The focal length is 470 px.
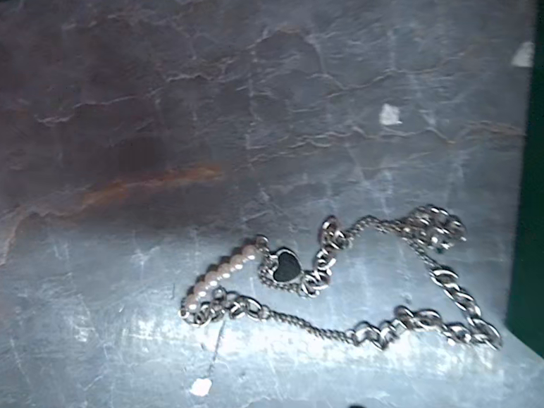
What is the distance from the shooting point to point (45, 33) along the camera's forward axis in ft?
0.508

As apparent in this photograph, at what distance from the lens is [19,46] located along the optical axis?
15.5cm

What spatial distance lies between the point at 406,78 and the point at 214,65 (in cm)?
6.6

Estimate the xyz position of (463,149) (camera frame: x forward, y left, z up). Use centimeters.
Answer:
(17.6, -6.5, 1.9)

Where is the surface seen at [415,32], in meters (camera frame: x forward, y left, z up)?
(0.167, -0.048, 0.056)

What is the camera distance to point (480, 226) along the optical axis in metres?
0.181

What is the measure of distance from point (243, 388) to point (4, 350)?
0.304ft

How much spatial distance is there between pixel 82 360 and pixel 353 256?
0.356 feet

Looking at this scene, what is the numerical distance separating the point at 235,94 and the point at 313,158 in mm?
35

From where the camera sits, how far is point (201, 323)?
0.179 meters

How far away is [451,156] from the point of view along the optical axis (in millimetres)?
176

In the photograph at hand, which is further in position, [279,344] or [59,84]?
[279,344]

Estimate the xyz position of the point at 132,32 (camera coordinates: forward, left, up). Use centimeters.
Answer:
(15.8, 5.0, 5.7)

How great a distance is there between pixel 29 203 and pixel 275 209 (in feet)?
0.298

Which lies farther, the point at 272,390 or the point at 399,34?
the point at 272,390

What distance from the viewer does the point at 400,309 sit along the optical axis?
0.185 metres

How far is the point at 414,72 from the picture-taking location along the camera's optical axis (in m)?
0.169

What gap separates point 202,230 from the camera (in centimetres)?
17.3

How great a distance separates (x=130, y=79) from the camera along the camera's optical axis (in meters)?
0.161

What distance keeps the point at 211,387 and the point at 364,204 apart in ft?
0.282
